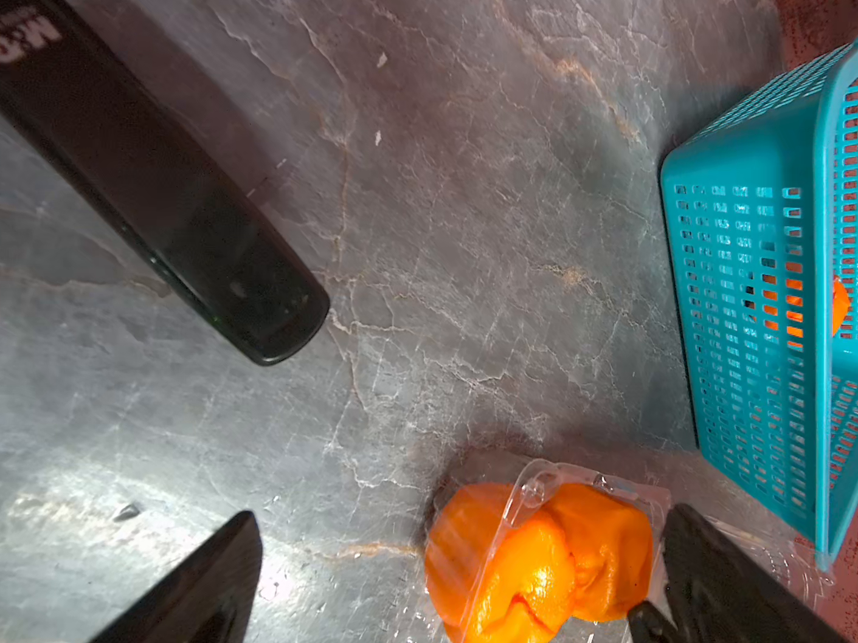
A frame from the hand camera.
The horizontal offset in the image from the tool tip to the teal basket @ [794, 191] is 177 mm to the right.
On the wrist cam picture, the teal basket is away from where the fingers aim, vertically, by 36 mm up.
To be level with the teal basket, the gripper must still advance 156 mm.
